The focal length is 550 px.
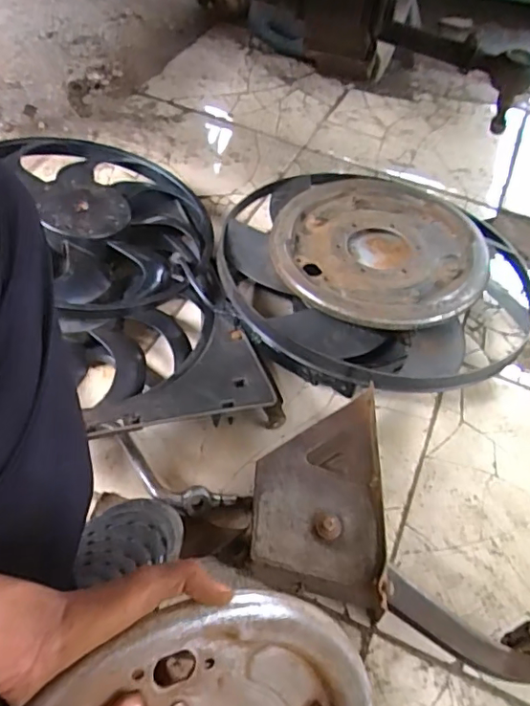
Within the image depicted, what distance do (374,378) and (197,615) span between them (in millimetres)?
354

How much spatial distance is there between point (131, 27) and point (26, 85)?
287 millimetres

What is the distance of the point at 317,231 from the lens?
75.8cm

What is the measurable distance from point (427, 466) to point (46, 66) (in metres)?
1.058

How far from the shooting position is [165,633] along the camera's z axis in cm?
35.0

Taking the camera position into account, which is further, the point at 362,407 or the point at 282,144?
the point at 282,144

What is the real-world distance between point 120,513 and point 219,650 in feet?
0.789

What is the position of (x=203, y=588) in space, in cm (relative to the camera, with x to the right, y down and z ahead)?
(-4.1, 15.5, 36.1)

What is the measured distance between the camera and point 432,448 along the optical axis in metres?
0.692

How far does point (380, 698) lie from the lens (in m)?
0.534

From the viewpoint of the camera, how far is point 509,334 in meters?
0.799

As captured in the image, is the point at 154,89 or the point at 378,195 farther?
the point at 154,89

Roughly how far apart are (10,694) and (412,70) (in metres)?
1.243

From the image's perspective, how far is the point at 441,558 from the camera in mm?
612

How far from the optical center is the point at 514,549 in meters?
0.622

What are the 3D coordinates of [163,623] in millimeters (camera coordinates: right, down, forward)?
(-65, 173, 351)

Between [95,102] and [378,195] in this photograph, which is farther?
[95,102]

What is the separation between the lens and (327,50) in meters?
0.536

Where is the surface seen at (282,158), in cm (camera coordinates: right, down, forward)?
(3.2, -35.6, 100.3)

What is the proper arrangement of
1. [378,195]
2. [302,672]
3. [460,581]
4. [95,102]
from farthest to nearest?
[95,102] → [378,195] → [460,581] → [302,672]

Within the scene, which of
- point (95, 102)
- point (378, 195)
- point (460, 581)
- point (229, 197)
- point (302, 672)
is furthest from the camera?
point (95, 102)

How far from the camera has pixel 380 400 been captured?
730 millimetres

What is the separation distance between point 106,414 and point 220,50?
913 millimetres
